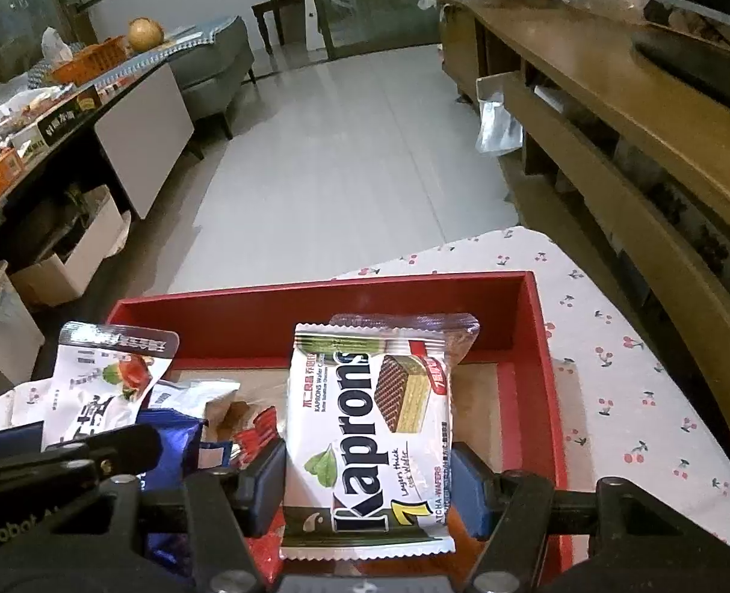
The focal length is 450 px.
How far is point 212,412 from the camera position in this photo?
265 mm

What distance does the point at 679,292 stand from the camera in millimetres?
283

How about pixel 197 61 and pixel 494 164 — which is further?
pixel 197 61

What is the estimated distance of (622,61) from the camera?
413 millimetres

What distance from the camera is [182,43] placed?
1.253 meters

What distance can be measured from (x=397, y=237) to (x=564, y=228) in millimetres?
356

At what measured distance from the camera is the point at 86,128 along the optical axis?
0.770 metres

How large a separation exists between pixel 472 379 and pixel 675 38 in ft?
2.156

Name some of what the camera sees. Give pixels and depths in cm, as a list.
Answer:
- cherry-print cloth [631, 410]: 24.3 cm
- white wafer packet [369, 434]: 13.6 cm

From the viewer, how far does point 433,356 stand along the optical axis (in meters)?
0.155

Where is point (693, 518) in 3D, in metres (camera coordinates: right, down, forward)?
(0.191, 0.121, 0.183)

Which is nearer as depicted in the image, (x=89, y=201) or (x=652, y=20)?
(x=652, y=20)

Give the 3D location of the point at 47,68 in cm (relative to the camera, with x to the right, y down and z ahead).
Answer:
(-120.1, -91.8, 123.9)

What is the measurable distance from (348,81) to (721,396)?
6.242 ft

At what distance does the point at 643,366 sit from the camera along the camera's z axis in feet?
0.867

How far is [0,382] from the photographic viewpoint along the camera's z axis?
452mm

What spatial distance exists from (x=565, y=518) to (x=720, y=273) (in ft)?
1.047

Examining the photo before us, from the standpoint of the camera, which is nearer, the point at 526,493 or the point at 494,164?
the point at 526,493
